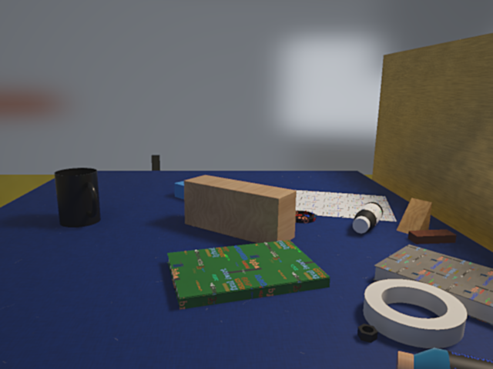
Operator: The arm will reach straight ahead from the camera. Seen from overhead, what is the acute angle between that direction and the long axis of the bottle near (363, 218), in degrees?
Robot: around 30°
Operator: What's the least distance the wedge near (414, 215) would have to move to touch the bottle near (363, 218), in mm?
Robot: around 38 mm
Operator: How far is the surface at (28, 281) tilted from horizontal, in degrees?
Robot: around 0°
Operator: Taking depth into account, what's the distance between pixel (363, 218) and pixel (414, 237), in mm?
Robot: around 98 mm
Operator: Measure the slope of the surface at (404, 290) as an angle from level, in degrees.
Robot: around 89°
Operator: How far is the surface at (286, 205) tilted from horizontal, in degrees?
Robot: around 90°
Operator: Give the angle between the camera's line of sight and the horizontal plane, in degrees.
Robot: around 14°
